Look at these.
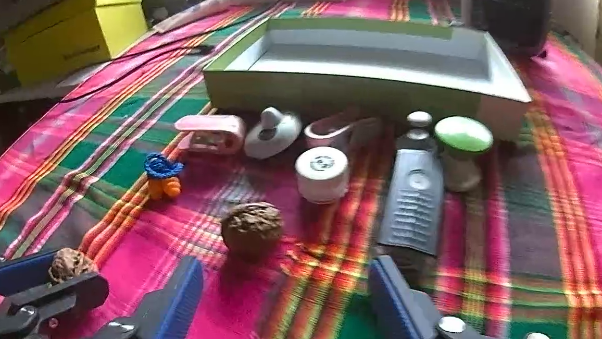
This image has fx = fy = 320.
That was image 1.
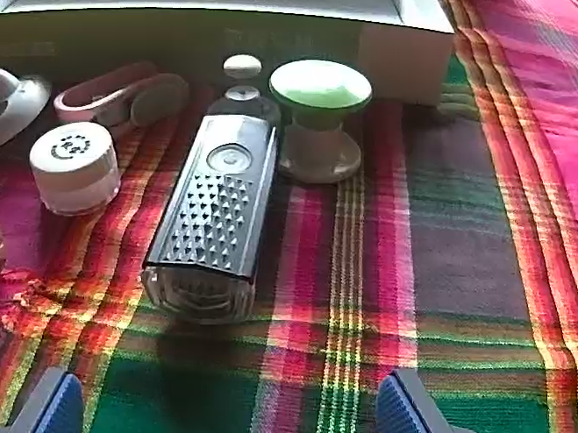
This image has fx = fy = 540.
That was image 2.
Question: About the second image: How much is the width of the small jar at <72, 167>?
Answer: Maybe 2.6 cm.

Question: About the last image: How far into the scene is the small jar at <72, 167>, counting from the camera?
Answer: About 15.5 cm.

